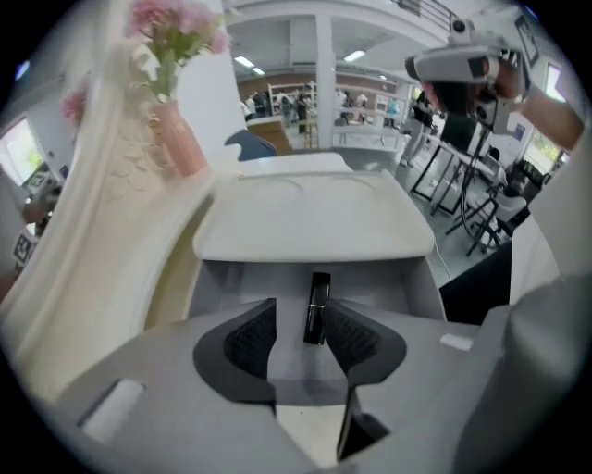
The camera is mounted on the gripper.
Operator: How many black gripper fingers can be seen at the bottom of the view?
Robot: Two
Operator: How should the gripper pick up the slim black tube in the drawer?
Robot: Grip it gently across its narrow sides, then lift straight up
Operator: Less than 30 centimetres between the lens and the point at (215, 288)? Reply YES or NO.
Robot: YES.
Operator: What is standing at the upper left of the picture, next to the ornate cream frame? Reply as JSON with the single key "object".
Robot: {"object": "pink vase with flowers"}
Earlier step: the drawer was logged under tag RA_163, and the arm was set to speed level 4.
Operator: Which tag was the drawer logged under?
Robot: RA_163
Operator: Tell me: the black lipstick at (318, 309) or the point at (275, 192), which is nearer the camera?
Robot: The black lipstick at (318, 309).
